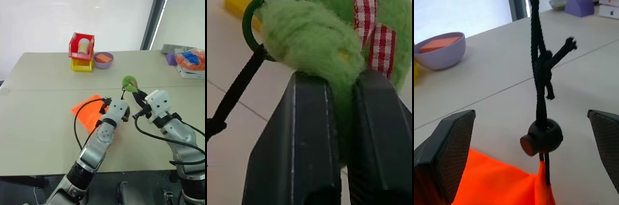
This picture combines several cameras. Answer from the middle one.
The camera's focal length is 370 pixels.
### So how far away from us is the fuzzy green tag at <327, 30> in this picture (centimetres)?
about 8.9 centimetres

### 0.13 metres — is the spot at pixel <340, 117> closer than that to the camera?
yes

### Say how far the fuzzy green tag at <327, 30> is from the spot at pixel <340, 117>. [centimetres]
about 2.2 centimetres

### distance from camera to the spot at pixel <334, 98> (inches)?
about 3.2 inches

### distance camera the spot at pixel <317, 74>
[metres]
about 0.083 metres

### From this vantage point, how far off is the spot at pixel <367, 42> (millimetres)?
about 103 millimetres

